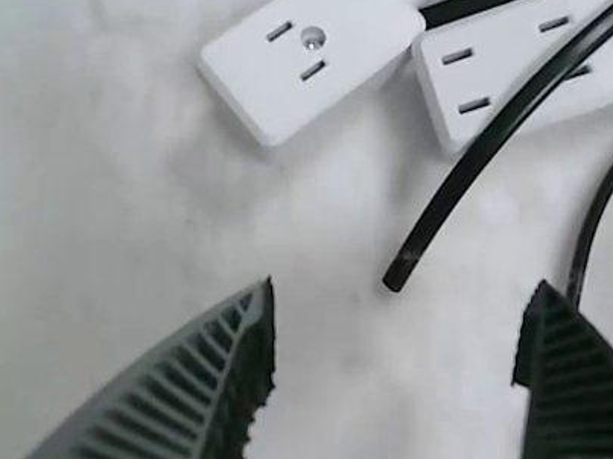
Q: Say how far the wedge-shaped socket at (499, 67) is from the point at (239, 307). Measure in inches.
A: 3 in
Q: Measured from the camera, is the wedge-shaped socket at (499, 67) farther than the point at (416, 347)? Return a boolean.
A: false
Q: Figure out whether the point at (14, 177) or the rectangular socket at (314, 47) is nearer the camera.
A: the rectangular socket at (314, 47)
Q: Compute the norm of the vector from the rectangular socket at (314, 47) to the point at (575, 389). Measure in inches.
A: 3 in
Q: Which one's further back, the point at (575, 389) or the point at (239, 307)?
A: the point at (239, 307)
